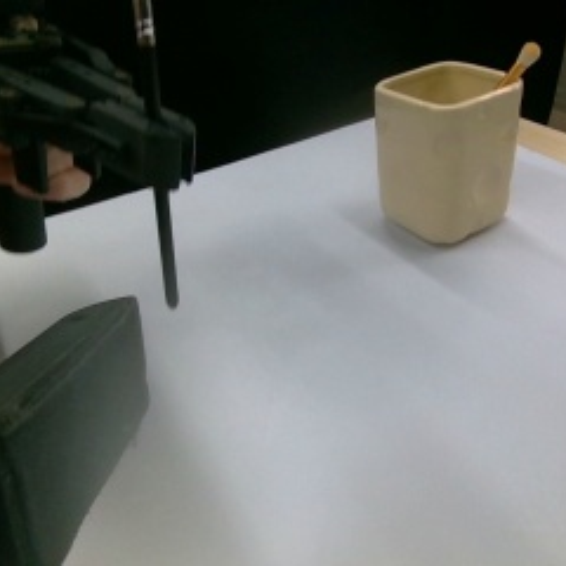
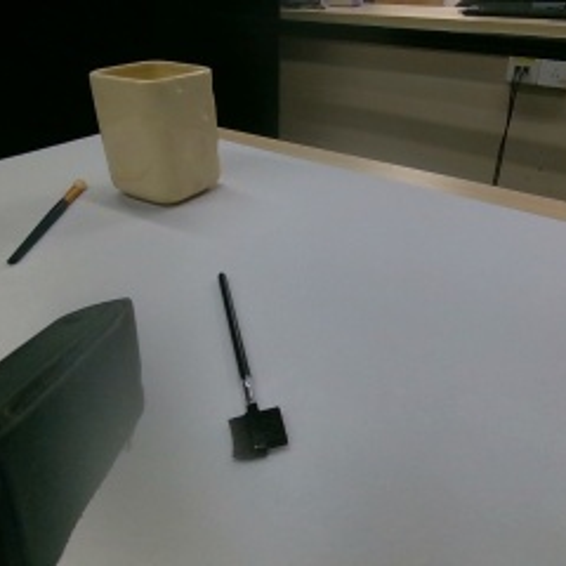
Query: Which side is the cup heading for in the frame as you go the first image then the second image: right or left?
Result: left
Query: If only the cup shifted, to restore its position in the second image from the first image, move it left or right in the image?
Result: left
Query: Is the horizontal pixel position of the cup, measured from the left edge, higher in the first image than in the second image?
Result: yes
